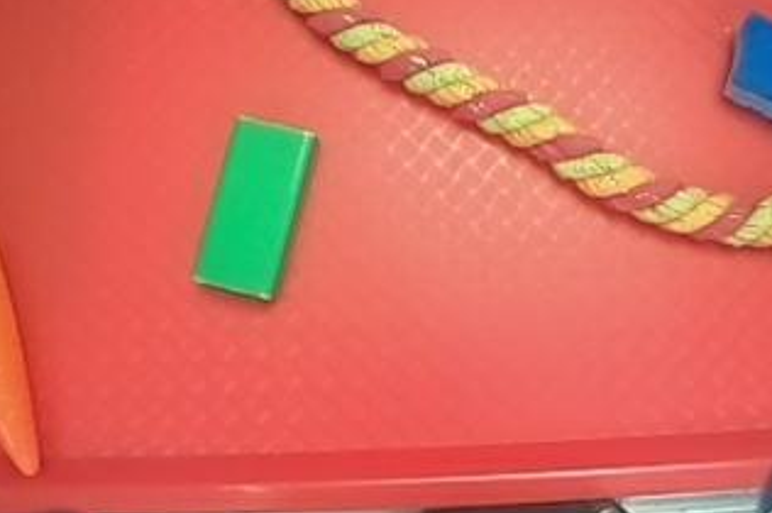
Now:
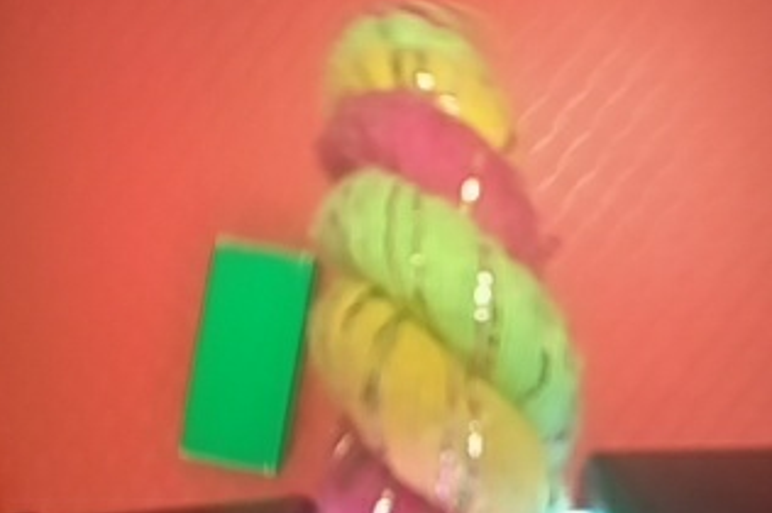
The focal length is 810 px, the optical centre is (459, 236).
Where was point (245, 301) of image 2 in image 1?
[259, 165]
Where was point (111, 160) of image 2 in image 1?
[158, 58]
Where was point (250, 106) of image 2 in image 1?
[273, 24]
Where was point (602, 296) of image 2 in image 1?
[538, 187]
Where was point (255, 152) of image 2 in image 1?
[274, 60]
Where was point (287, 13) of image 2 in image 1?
out of view
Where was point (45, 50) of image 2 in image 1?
out of view
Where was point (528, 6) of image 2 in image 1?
out of view
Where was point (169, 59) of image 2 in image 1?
out of view
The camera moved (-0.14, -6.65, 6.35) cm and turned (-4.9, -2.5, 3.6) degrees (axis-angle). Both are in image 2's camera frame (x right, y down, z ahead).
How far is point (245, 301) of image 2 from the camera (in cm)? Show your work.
Match in image 1: (259, 165)
Lens distortion: small
Corrected for the turn = (259, 165) rotated by (4.9, 2.5, -3.6) degrees = (288, 107)
Parallax in y = 107 - 301 = -194 px
Pixels from centre = 107 - 236 = -129 px
Depth = (focal length · move down - pixels from centre · move ahead) / parallax = (810 · (-6.65) - (-129) · 6.35) / (-194) = (-5386.5 - (-819.15)) / (-194) = -4567.35 / (-194) = 23.5 cm
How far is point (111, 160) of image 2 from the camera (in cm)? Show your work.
Match in image 1: (158, 58)
Lens distortion: small
Corrected for the turn = (158, 58) rotated by (4.9, 2.5, -3.6) degrees = (179, 6)
Parallax in y = 6 - 160 = -154 px
Pixels from centre = 6 - 236 = -230 px
Depth = (focal length · move down - pixels from centre · move ahead) / parallax = (810 · (-6.65) - (-230) · 6.35) / (-154) = (-5386.5 - (-1460.5)) / (-154) = -3926 / (-154) = 25.5 cm
